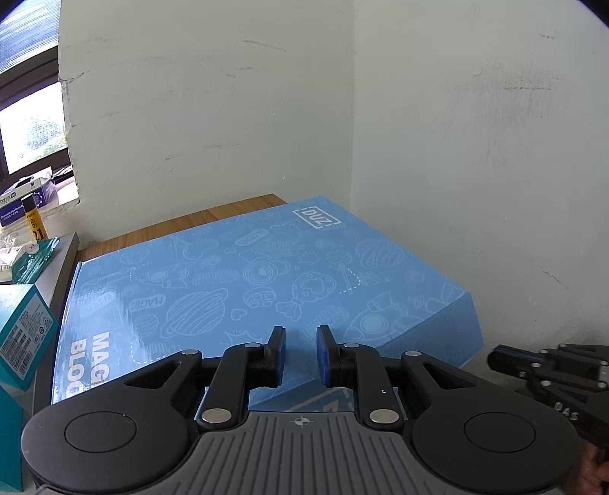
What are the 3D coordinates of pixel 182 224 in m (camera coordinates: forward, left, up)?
(0.456, 0.203, 0.069)

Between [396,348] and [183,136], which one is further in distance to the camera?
[183,136]

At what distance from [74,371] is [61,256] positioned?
0.292 m

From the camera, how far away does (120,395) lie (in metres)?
0.060

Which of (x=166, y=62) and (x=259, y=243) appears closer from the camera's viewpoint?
(x=259, y=243)

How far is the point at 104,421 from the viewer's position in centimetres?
4.8

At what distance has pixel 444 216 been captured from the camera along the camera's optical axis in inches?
17.57

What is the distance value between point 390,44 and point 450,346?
1.694 feet

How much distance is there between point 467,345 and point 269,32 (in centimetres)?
56.3

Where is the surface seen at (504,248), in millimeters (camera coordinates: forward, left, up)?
(352, -305, 24)

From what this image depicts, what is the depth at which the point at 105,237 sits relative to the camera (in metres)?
0.449

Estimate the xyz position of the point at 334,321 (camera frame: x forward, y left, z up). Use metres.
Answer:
(0.188, -0.022, -0.038)

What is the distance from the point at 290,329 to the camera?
18.2 centimetres

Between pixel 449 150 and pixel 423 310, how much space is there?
12.97 inches

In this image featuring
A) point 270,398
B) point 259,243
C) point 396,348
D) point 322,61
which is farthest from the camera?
point 322,61

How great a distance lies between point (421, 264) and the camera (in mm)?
246

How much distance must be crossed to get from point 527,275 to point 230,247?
0.405 metres

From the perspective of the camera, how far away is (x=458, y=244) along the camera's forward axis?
1.429 ft

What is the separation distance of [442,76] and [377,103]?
0.167 meters

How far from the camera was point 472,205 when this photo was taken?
38.6cm

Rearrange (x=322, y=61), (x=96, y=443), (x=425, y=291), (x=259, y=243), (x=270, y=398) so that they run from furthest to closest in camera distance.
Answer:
(x=322, y=61) > (x=259, y=243) > (x=425, y=291) > (x=270, y=398) > (x=96, y=443)

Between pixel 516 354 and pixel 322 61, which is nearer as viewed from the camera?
pixel 516 354

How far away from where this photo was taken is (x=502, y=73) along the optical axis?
249 millimetres
